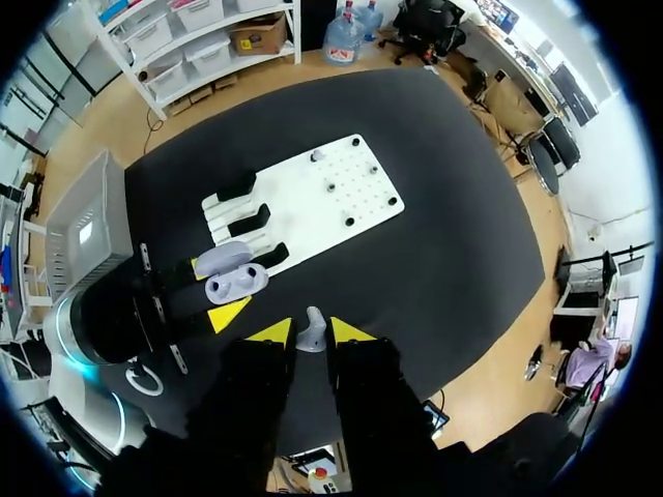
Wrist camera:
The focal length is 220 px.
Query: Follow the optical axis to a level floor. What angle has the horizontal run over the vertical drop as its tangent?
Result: 10 deg
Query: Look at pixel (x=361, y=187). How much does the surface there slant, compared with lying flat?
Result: 0 deg
